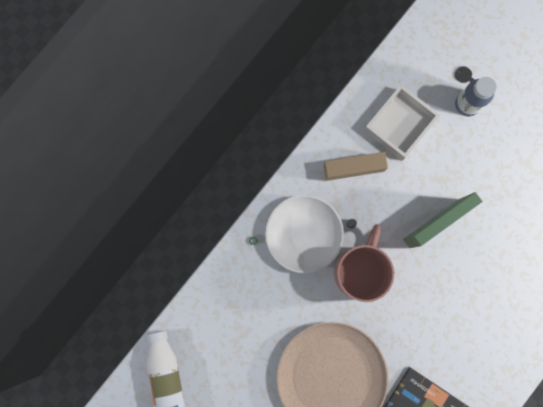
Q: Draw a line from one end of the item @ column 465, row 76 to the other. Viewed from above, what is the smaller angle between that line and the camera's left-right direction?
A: 38°
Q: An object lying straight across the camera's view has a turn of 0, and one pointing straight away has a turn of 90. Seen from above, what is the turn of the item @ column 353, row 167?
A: 9°
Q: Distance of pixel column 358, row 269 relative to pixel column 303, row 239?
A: 3.9 inches
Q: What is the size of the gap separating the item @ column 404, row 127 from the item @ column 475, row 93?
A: 1.5 inches
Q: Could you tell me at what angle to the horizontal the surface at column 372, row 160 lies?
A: 0°
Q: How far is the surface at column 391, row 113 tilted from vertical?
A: 89°
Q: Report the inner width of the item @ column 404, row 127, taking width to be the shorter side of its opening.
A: 2.7 inches
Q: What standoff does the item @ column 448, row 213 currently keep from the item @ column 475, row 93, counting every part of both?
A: 5.3 inches
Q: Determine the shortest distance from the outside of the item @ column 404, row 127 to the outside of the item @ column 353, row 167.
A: 0.6 inches
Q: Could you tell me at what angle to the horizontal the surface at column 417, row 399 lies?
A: 0°
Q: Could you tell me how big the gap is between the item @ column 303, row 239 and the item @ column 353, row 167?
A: 1.3 inches
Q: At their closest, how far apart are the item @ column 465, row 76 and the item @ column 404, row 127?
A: 2.9 inches
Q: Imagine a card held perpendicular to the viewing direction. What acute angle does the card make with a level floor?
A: 7°
